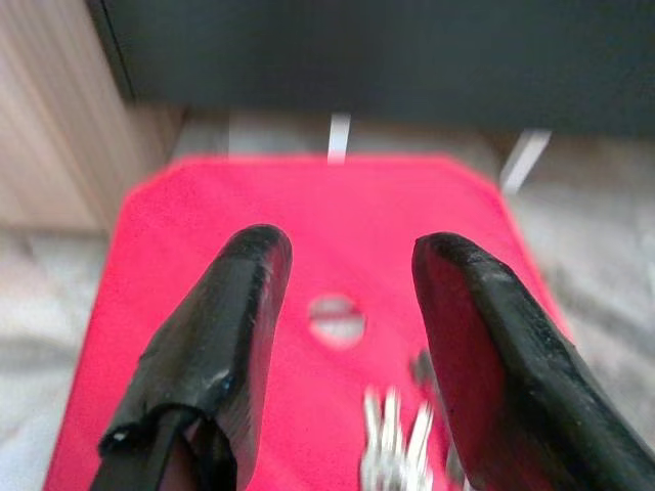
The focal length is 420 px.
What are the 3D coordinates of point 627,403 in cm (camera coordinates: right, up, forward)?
(51.2, -28.1, 69.4)

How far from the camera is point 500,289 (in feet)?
0.22

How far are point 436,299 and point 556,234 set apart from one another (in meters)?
0.97

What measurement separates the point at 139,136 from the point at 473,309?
2.636ft

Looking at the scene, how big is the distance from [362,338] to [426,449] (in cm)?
6.5

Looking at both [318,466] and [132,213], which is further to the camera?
[132,213]

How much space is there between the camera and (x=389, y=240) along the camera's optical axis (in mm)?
287

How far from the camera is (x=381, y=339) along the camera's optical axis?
236 millimetres

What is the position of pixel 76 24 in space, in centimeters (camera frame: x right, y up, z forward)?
(-32.6, 28.0, 54.3)

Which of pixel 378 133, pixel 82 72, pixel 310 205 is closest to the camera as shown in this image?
pixel 310 205

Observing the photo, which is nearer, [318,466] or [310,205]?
[318,466]

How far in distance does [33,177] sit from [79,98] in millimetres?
125

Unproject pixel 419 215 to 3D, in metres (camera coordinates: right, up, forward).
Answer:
(0.069, 0.017, 0.305)

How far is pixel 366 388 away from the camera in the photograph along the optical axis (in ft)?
0.71

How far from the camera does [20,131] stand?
50.3 cm

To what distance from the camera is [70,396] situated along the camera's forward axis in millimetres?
209

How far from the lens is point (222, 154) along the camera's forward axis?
0.94 metres

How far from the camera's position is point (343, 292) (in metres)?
0.26

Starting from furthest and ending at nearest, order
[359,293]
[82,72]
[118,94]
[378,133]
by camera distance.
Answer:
[378,133] > [118,94] > [82,72] > [359,293]

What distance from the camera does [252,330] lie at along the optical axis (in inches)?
2.40

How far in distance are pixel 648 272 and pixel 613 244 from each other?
0.08 meters

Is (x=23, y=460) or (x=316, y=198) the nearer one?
(x=316, y=198)

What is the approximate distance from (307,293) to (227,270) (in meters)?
0.19
